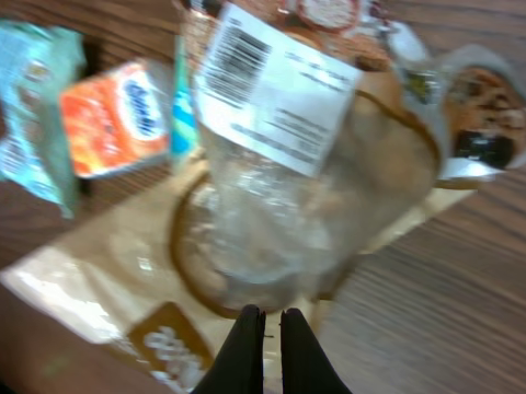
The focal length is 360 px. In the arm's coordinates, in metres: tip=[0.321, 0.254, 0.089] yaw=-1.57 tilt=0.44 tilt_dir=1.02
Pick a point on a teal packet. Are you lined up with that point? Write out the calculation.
Teal packet: at (33, 56)
Spot straight below the gripper: (352, 228)
Gap right in the image ~ -0.186 m
Gap up in the image ~ 0.091 m
Image right, in the arm's axes = (cos(yaw), sin(yaw)) = (cos(-1.57), sin(-1.57)) = (0.001, -1.000)
Image up, in the arm's axes = (-sin(yaw), cos(yaw)) = (1.000, 0.001)
Move = gap right * image right + gap up * image up = -0.186 * (0.001, -1.000) + 0.091 * (1.000, 0.001) = (0.091, 0.186) m
Goal = tip + move = (0.321, 0.254) + (0.091, 0.186) = (0.412, 0.440) m
Distance to move = sqrt(0.091**2 + 0.186**2) = 0.207 m
Lined up (within 0.02 m)? 0.207 >= 0.02, so no
